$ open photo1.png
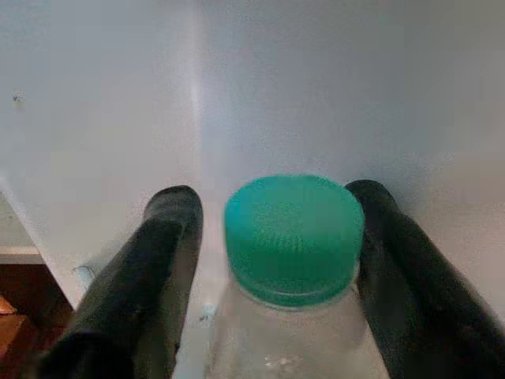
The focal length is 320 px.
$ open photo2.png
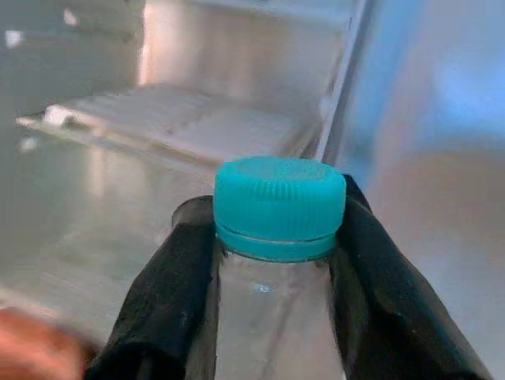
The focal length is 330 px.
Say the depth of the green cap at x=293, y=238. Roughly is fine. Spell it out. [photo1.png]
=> seven centimetres
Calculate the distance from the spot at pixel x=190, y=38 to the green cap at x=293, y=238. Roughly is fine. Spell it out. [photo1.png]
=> six centimetres
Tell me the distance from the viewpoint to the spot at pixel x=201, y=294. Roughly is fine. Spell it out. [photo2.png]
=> six centimetres
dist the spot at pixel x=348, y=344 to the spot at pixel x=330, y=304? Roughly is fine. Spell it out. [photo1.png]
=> two centimetres
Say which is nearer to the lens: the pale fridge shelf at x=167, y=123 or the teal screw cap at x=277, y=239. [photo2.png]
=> the teal screw cap
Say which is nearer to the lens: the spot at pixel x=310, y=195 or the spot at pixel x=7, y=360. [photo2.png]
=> the spot at pixel x=310, y=195
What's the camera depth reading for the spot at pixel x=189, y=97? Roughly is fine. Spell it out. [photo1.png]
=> ten centimetres
